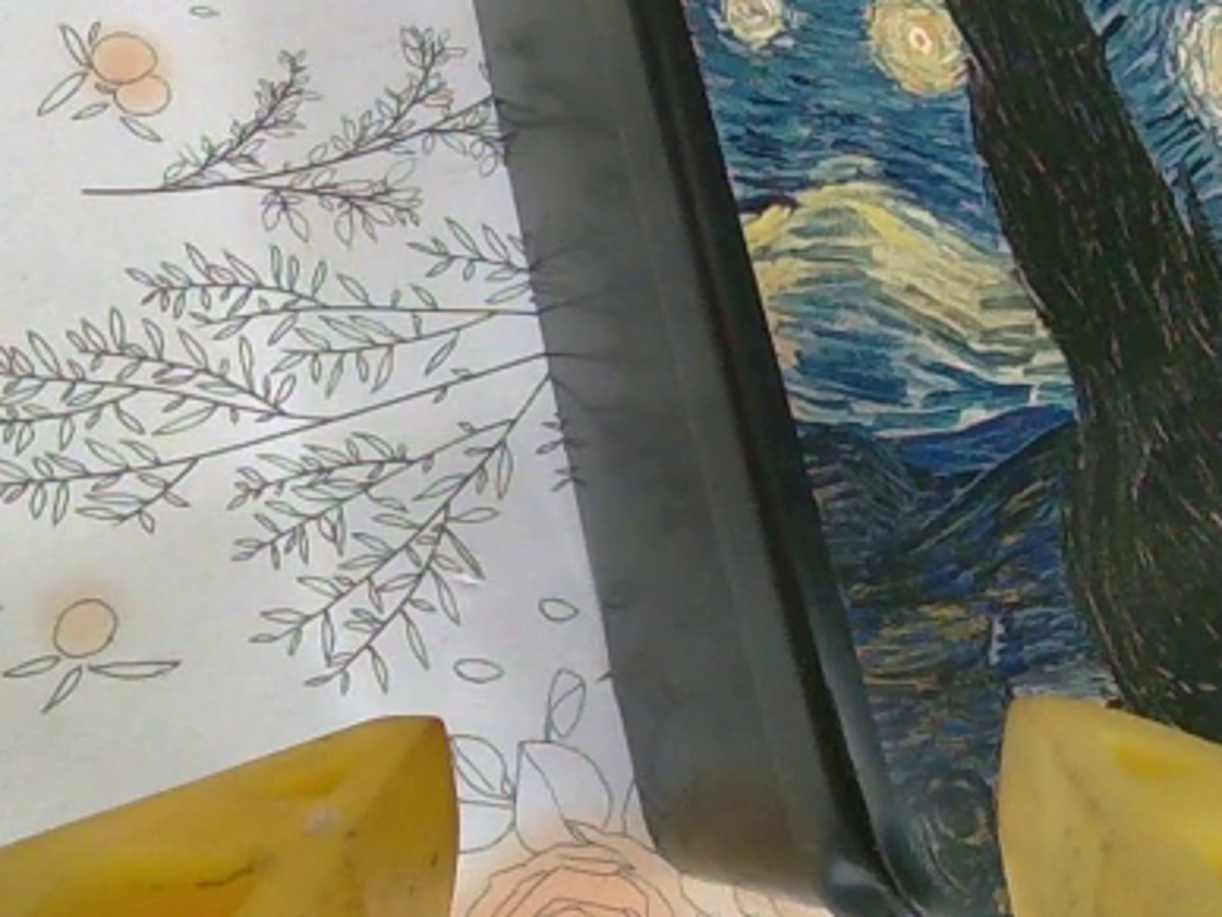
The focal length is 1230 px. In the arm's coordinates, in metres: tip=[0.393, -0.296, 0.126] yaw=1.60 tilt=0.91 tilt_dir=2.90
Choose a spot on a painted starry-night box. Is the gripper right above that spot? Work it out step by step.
Painted starry-night box: pixel (1097, 58)
Where the gripper would land: (509, 812)
Offset right in the image ≈ 0.057 m
Offset up in the image ≈ 0.088 m
Image right, in the arm's axes = (cos(yaw), sin(yaw)) = (cos(1.60), sin(1.60)) = (-0.029, 1.000)
Image up, in the arm's axes = (-sin(yaw), cos(yaw)) = (-1.000, -0.029)
Move = offset right × image right + offset up × image up = 0.057 × (-0.029, 1.000) + 0.088 × (-1.000, -0.029) = (-0.090, 0.054) m
Target = tip + move = (0.393, -0.296) + (-0.090, 0.054) = (0.303, -0.242) m
Distance to move = √((-0.090)² + 0.054²) = 0.105 m
Lined up (within 0.02 m)? 0.105 ≥ 0.02, so no
